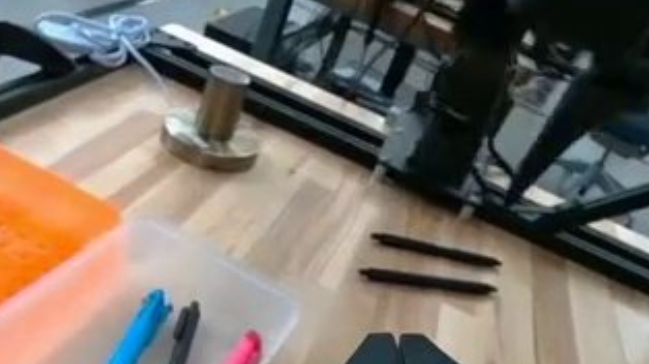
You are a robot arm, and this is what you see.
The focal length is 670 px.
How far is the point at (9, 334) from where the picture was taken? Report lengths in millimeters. 354 millimeters
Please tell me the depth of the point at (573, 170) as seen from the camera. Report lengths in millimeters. 3498 millimeters
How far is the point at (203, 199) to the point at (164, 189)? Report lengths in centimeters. 3.4 centimeters
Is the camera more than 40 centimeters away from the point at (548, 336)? yes
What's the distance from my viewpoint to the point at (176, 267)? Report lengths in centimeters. 47.2 centimeters
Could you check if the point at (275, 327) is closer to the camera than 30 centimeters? no
